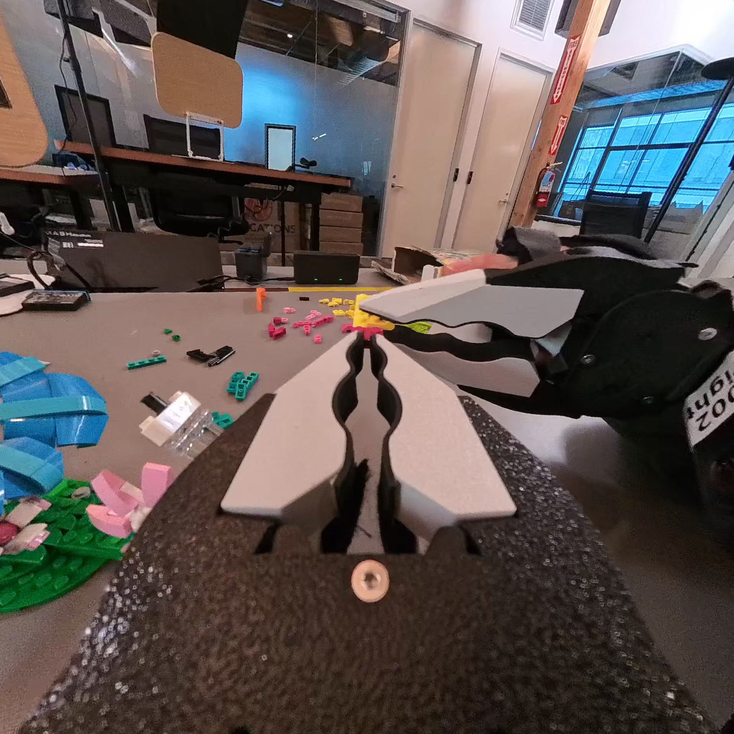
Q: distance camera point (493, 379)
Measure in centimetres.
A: 16.8 centimetres.
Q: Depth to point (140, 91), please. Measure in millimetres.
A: 2725 millimetres.
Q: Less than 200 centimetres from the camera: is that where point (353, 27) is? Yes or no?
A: No.
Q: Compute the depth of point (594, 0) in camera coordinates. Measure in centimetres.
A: 251.3 centimetres.
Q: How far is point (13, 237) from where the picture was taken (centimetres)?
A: 161.4 centimetres.
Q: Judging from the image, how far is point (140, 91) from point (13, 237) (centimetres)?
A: 208.4 centimetres.
